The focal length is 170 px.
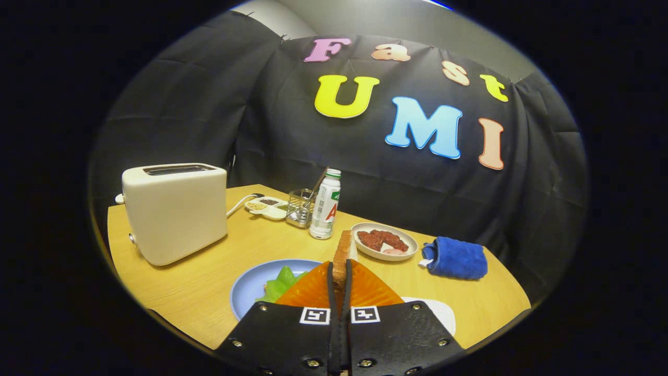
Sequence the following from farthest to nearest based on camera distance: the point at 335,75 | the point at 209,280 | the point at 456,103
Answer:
the point at 335,75
the point at 456,103
the point at 209,280

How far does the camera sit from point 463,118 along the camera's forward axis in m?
0.578

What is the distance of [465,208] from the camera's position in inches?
24.63

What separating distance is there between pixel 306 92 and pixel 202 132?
643mm

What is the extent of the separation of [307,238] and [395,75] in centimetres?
95.1

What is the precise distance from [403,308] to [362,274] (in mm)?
53

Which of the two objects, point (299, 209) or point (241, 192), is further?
point (241, 192)

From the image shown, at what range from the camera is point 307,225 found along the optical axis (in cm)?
46.5

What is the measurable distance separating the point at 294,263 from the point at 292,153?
697 millimetres

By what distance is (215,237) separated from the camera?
264 millimetres

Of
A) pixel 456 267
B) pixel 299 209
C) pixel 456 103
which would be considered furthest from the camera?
pixel 456 103

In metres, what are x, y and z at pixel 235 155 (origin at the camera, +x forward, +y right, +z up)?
(0.938, -0.674, 0.290)

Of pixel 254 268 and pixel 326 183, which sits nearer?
pixel 254 268

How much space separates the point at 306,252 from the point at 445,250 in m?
0.327

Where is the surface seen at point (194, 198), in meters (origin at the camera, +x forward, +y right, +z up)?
(0.198, -0.229, -0.006)

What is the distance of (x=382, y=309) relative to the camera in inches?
2.46

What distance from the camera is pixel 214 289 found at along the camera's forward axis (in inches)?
6.49

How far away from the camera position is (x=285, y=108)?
2.654 feet

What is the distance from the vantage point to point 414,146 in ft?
2.208

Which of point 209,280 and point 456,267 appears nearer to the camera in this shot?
point 209,280

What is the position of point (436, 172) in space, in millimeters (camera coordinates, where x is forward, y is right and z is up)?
(656, 422, 114)

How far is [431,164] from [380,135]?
0.897ft

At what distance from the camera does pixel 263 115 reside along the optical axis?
84.4 centimetres
